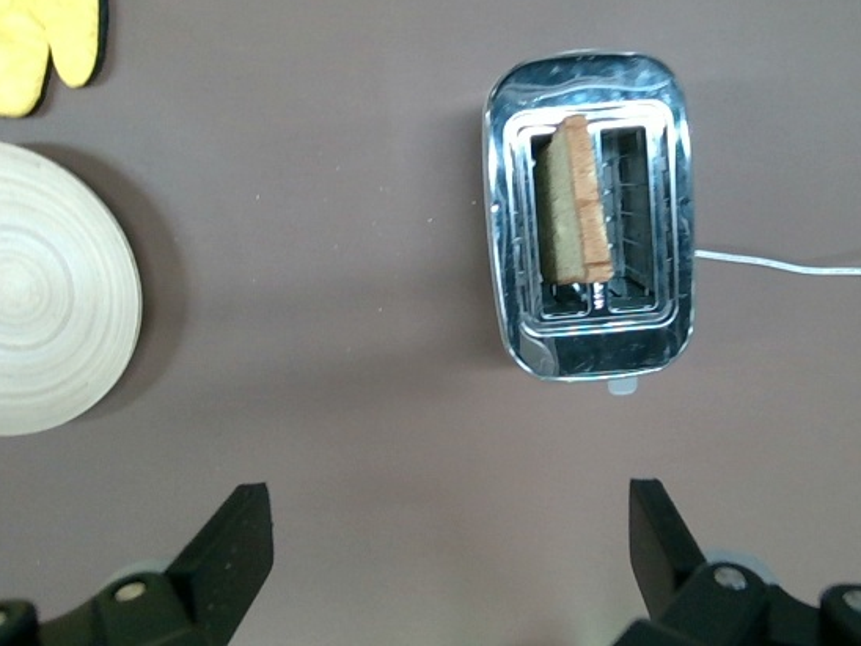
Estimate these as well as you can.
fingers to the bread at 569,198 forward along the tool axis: 0.269 m
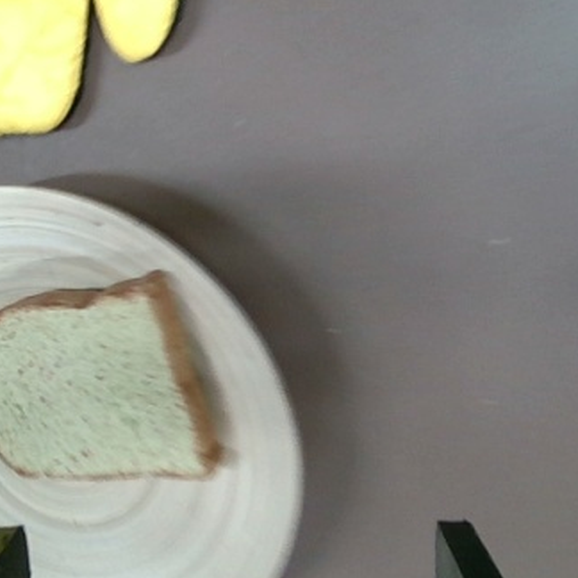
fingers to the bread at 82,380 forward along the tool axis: 0.210 m
